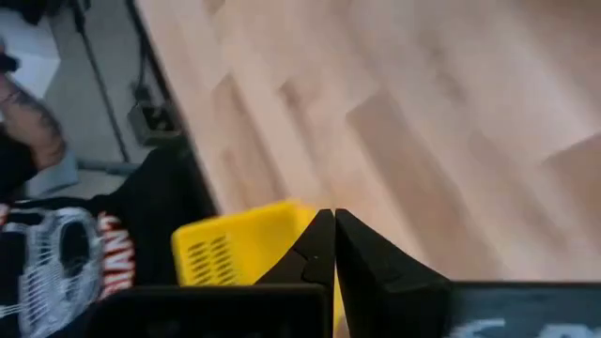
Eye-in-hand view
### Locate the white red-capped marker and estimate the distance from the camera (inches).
I don't see the white red-capped marker anywhere in the frame.

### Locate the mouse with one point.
I don't see the mouse anywhere in the frame.

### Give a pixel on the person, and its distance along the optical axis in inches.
38,234, 24.2 inches

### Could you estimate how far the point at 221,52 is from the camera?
The point at 221,52 sits about 13.5 inches away.

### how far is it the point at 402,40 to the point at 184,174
approx 11.7 inches

